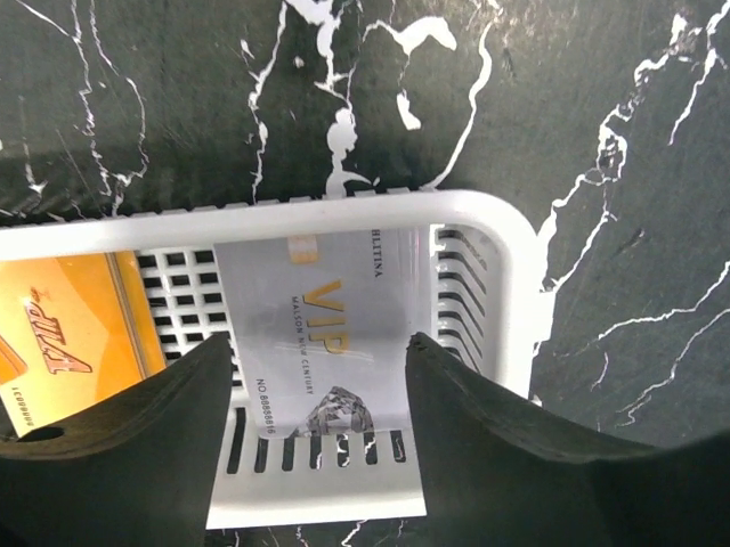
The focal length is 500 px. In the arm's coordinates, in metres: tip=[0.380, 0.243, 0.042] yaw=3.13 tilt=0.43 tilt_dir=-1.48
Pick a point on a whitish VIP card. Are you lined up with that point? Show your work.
Whitish VIP card: at (327, 293)
Where the gripper would land: (318, 323)
Error right in the picture ≈ 0.003 m
Error up in the picture ≈ 0.010 m
Picture right, in the arm's axes = (cos(yaw), sin(yaw)) = (cos(3.13), sin(3.13)) = (-1.000, 0.012)
Picture up, in the arm's axes = (-sin(yaw), cos(yaw)) = (-0.012, -1.000)
Move = error right × picture right + error up × picture up = 0.003 × (-1.000, 0.012) + 0.010 × (-0.012, -1.000) = (-0.003, -0.010) m
New position = tip + move = (0.380, 0.243) + (-0.003, -0.010) = (0.377, 0.233) m
Distance to move = √((-0.003)² + (-0.010)²) = 0.010 m
Lined up (within 0.02 m)? 0.010 < 0.02, so yes
